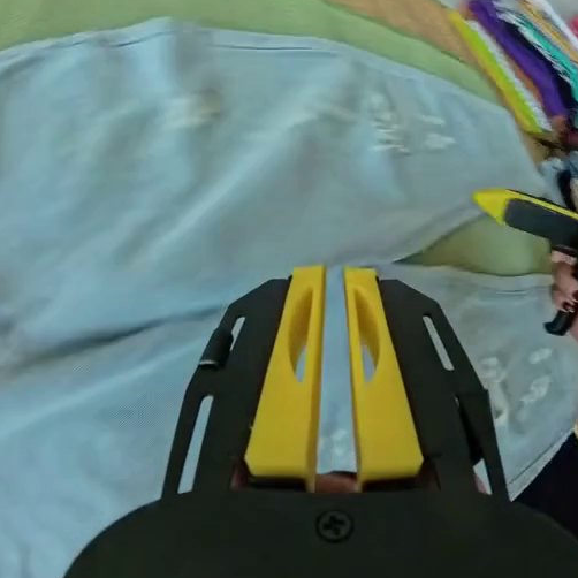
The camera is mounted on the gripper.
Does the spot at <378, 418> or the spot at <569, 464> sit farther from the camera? spot at <569, 464>
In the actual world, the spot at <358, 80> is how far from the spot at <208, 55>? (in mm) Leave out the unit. 209
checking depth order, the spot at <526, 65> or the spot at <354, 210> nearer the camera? spot at <354, 210>
